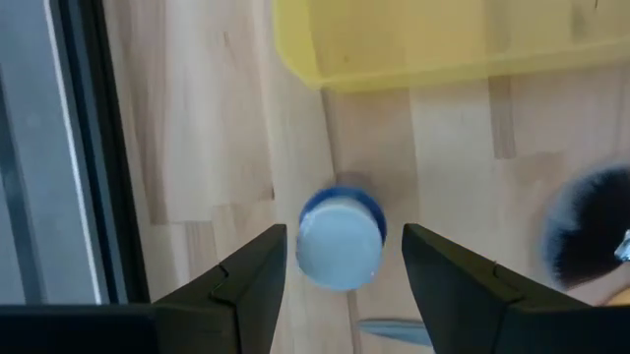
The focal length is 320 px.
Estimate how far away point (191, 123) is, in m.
0.202
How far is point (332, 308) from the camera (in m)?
0.203
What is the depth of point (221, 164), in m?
0.203
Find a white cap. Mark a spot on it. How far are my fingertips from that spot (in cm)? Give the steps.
Where the fingertips would meet: at (347, 235), depth: about 11.0 cm
White cap: at (340, 240), depth: about 9.7 cm
Ahead = object depth - fingertip depth = 9.7 - 11.0 = -1.3 cm
Right of the fingertips: about -0.3 cm
Down from the fingertips: about -0.1 cm
Distance = sqrt(ahead^2 + right^2 + down^2) = sqrt((-1.3)^2 + (-0.3)^2 + (-0.1)^2) = 1.3 cm
